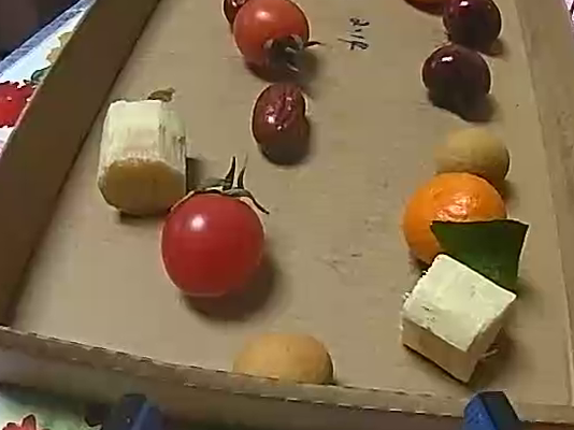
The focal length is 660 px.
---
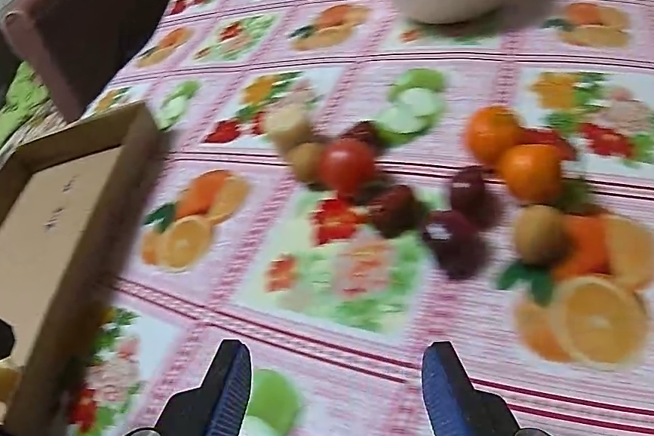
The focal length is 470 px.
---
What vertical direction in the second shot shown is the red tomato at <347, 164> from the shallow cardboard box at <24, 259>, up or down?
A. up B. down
A
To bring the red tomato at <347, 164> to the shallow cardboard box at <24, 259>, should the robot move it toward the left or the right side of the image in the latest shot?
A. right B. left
B
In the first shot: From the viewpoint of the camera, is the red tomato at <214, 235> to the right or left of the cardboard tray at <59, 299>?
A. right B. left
A
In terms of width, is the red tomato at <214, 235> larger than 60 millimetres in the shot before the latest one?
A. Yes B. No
B
